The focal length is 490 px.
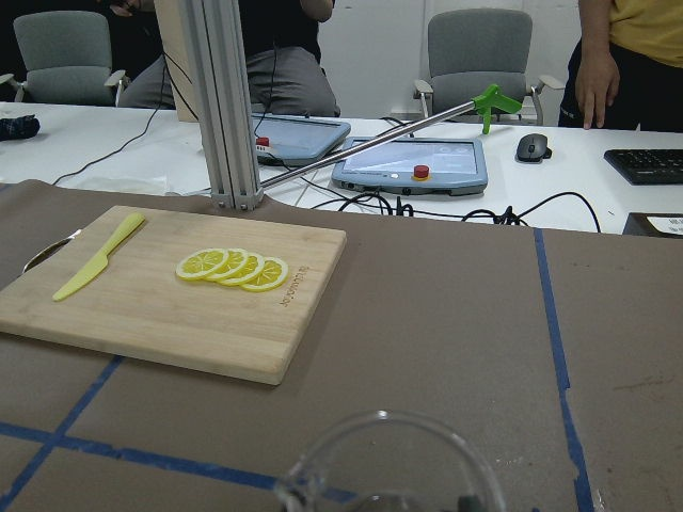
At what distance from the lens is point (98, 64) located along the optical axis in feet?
7.984

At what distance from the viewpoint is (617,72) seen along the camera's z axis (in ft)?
3.825

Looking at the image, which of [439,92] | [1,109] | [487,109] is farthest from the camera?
[439,92]

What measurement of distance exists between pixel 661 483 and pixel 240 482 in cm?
29.8

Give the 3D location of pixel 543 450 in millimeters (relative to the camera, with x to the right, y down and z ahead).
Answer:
(151, 148, 370)

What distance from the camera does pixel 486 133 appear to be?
3.921 feet

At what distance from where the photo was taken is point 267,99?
149.7 cm

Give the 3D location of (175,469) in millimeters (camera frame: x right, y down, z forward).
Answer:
(-123, 159, 364)

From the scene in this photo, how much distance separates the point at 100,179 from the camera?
100.2cm

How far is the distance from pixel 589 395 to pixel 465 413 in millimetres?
107

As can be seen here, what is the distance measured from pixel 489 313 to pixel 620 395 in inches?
5.35

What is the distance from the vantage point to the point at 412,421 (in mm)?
389

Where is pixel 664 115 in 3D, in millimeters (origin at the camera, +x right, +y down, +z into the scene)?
(808, -349, 1235)

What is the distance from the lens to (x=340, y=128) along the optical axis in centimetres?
116.1

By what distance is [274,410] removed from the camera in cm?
40.7

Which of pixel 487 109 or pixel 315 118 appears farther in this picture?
pixel 315 118

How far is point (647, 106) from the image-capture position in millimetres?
1236

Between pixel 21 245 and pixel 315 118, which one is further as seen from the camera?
pixel 315 118

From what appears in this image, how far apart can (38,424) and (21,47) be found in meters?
2.627

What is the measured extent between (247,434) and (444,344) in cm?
19.6

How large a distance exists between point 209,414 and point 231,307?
116mm

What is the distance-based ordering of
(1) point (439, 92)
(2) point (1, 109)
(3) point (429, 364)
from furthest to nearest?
(1) point (439, 92) → (2) point (1, 109) → (3) point (429, 364)

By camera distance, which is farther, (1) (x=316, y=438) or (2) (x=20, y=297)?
(2) (x=20, y=297)
